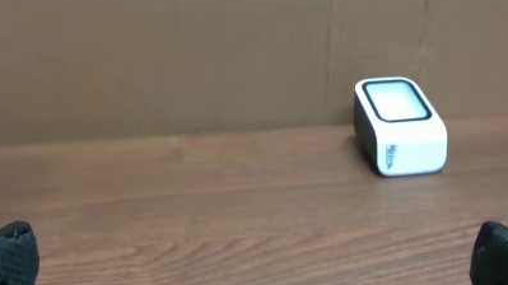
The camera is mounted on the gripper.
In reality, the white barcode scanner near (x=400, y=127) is 11.3cm wide.
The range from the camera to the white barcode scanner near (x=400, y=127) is 49.8cm.
